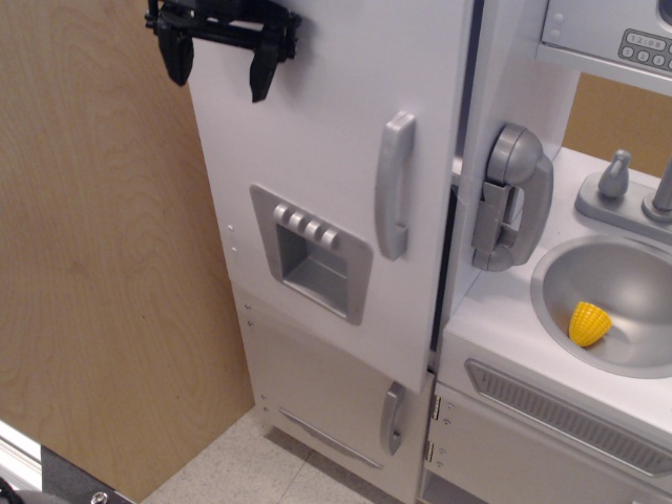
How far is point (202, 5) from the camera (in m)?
0.403
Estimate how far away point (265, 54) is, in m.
0.420
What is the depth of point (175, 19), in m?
0.424
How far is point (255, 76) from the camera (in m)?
0.436
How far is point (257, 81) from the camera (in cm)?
44.0
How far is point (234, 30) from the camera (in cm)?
42.6
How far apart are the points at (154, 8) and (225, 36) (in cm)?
4.9
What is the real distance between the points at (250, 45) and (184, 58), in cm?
5.3
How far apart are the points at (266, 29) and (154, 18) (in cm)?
7.5
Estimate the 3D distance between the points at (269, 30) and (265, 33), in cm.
0.4
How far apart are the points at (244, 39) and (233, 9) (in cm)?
2.6
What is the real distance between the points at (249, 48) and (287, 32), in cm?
3.0
